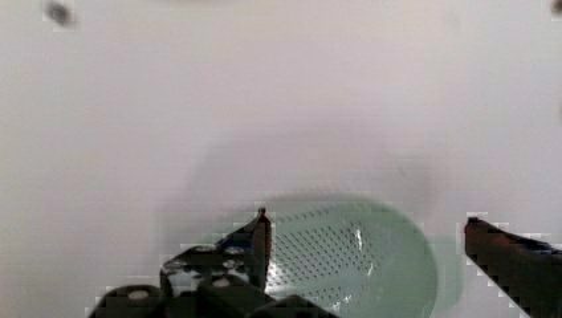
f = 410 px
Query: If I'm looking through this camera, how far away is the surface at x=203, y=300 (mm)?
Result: 101 mm.
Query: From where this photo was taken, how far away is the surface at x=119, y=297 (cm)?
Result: 9.6 cm.
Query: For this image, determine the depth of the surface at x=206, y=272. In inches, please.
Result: 4.4 in.
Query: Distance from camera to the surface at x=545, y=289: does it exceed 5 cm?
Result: Yes.
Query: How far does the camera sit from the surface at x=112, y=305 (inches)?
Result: 3.7 in.
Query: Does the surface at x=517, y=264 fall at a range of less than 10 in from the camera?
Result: Yes.
